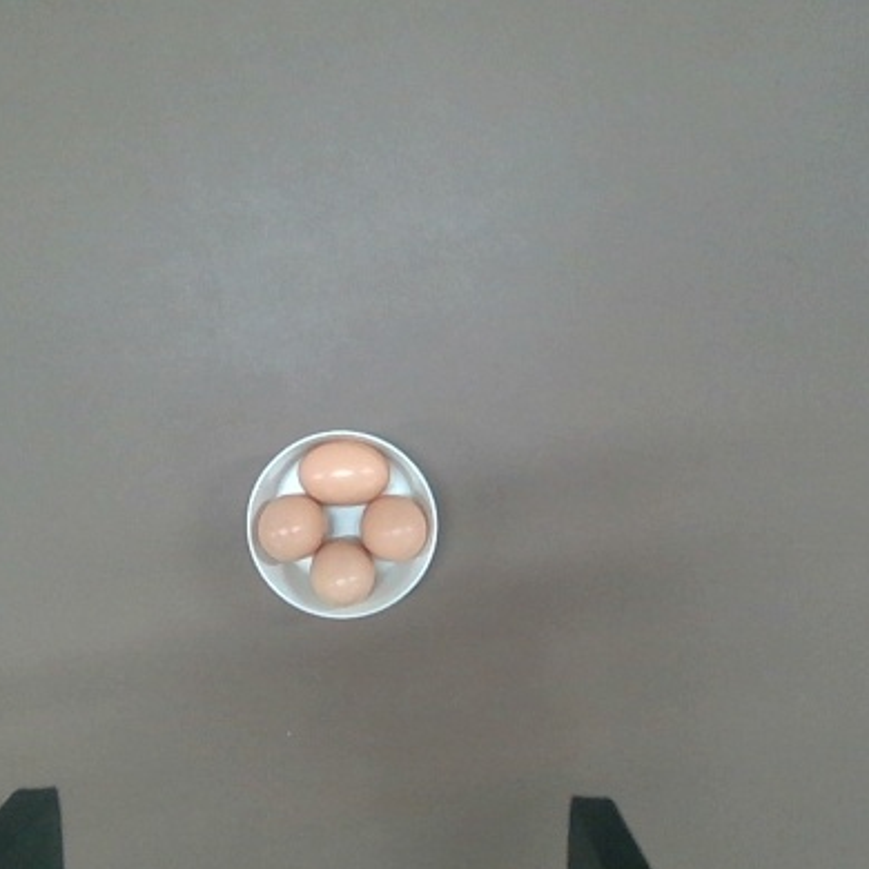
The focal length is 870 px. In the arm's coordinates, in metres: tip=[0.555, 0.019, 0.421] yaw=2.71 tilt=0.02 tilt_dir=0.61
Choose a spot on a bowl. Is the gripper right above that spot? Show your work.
Bowl: at (342, 526)
Spot straight below the gripper: (363, 512)
Offset right in the image: about -0.015 m
Offset up in the image: about -0.012 m
Image right, in the arm's axes = (cos(yaw), sin(yaw)) = (cos(2.71), sin(2.71)) = (-0.908, 0.418)
Image up, in the arm's axes = (-sin(yaw), cos(yaw)) = (-0.418, -0.908)
Move = offset right * image right + offset up * image up = -0.015 * (-0.908, 0.418) + (-0.012) * (-0.418, -0.908) = (0.019, 0.005) m
Goal = tip + move = (0.555, 0.019) + (0.019, 0.005) = (0.574, 0.024) m
Length of the move = sqrt(0.019^2 + 0.005^2) = 0.01965 m
Lined up (within 0.02 m)? 0.01965 < 0.02, so yes
